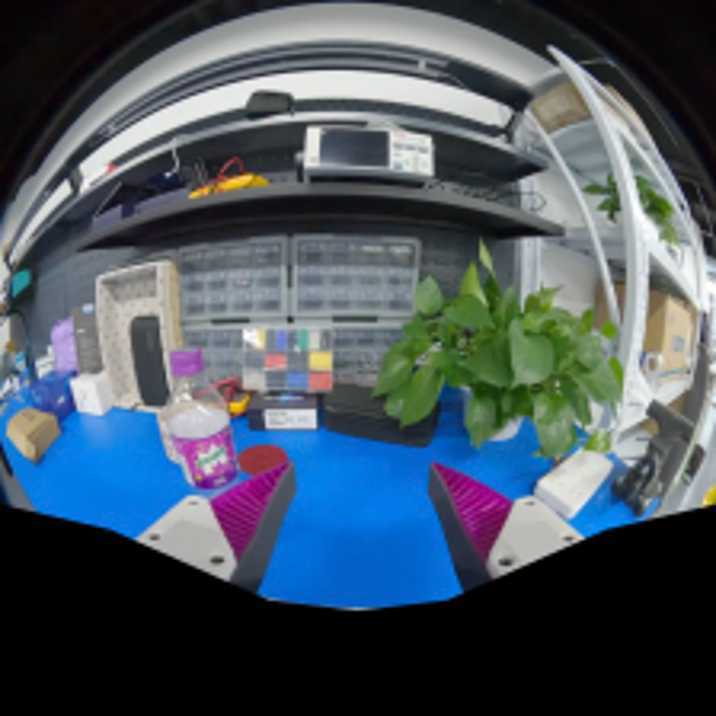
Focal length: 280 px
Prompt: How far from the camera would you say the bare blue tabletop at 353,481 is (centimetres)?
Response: 39.3 cm

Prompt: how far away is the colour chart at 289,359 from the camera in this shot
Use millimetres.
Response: 563 mm

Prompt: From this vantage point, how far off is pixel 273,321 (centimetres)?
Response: 59.2 cm

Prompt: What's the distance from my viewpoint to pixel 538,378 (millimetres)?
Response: 242 mm

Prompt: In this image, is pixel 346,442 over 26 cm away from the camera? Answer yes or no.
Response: yes

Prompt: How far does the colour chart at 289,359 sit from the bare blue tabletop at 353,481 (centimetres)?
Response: 28.3 cm

